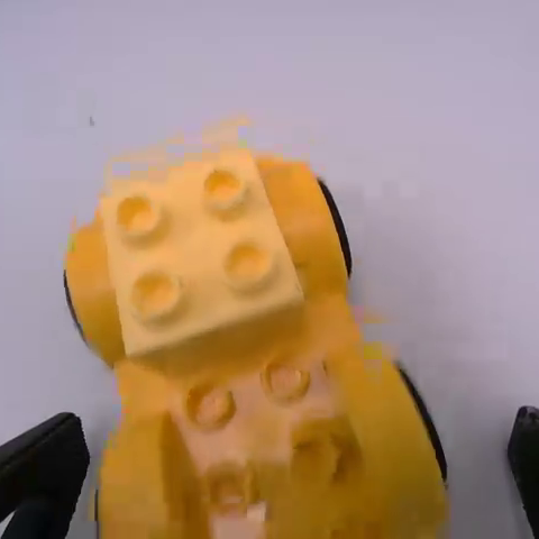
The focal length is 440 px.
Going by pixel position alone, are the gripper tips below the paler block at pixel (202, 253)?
Yes.
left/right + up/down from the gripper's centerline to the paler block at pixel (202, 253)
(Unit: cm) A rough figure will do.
2 cm left; 4 cm up.
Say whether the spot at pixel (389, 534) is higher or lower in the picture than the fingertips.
Lower.
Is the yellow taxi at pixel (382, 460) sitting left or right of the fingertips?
Right.
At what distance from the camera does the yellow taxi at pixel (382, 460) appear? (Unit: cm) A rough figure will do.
7 cm.
